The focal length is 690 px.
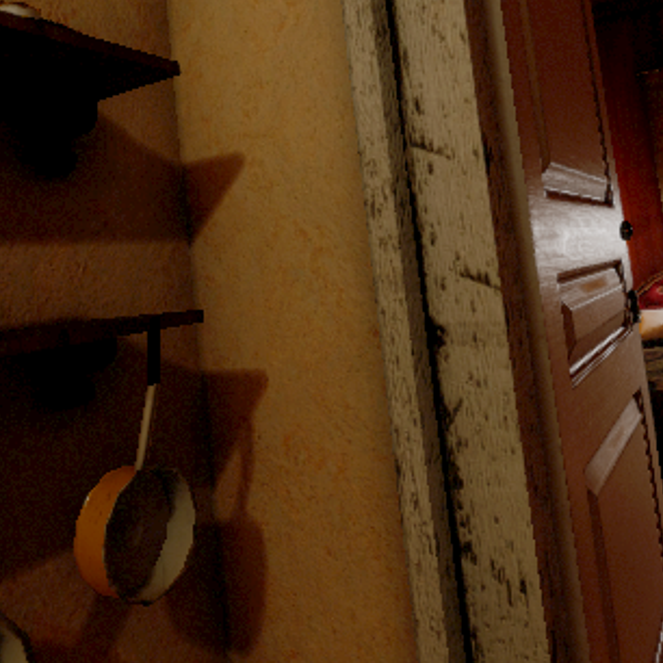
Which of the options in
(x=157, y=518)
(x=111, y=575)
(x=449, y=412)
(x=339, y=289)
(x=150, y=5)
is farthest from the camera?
(x=150, y=5)

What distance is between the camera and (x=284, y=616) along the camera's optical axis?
57.0 inches

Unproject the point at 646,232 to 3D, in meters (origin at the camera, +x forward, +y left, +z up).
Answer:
(4.86, -2.23, 0.72)

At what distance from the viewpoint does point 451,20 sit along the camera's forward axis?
43.6 inches

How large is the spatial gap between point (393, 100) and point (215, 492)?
873 millimetres

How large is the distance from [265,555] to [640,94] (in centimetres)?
454

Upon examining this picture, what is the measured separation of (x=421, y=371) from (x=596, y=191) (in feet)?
3.29

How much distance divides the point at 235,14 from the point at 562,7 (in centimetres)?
88

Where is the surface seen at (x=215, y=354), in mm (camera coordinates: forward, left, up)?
(1463, 240, -38)

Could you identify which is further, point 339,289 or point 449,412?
point 339,289

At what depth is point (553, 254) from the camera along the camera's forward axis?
52.3 inches

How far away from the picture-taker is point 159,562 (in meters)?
1.11

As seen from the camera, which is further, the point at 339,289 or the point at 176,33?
the point at 176,33

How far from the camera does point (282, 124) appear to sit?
4.29 ft

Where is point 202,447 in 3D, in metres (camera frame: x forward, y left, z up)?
(1.49, 0.27, -0.23)

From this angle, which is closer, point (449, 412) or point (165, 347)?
point (449, 412)

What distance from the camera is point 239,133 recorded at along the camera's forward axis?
1363mm

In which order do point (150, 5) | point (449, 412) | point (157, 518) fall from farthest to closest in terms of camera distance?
point (150, 5) > point (449, 412) > point (157, 518)

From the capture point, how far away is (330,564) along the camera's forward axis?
4.53 ft

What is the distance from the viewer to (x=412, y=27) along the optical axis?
1143 mm

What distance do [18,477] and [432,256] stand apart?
75 cm

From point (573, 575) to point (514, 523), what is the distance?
0.57 feet

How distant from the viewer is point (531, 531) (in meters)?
1.17
